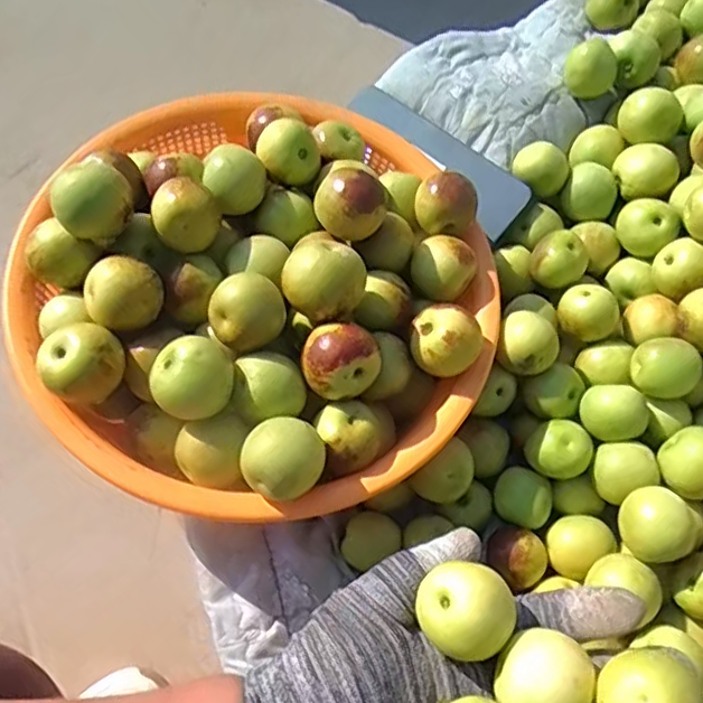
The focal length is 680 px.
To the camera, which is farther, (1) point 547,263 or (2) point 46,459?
(2) point 46,459

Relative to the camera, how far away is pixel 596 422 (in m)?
0.383

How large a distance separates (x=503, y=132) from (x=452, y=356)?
201 millimetres

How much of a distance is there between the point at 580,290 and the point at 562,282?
1.7 centimetres

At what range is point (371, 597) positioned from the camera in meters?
0.287

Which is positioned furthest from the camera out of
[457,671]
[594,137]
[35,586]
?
[35,586]

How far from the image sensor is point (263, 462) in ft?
1.003

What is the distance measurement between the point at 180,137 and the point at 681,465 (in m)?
0.353

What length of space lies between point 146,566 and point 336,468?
0.569 meters

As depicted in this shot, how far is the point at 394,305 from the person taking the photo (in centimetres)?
37.1

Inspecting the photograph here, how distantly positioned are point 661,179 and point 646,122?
0.041m

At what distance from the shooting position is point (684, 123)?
17.47 inches

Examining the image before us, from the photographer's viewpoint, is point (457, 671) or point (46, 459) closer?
point (457, 671)

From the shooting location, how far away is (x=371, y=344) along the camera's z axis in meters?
0.332

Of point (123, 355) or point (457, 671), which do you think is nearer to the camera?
point (457, 671)

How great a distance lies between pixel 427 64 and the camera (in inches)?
19.30

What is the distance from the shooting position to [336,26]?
45.02 inches

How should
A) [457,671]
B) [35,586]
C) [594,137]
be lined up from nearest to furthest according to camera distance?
1. [457,671]
2. [594,137]
3. [35,586]

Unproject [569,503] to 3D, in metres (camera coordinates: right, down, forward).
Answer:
(0.128, 0.089, 0.397)

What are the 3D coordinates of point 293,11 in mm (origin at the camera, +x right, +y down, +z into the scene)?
(-97, -573, 1144)

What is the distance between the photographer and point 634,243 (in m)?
0.427

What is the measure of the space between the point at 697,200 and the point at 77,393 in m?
0.351

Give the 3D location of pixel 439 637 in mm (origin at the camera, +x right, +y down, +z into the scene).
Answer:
(34, 112, 266)
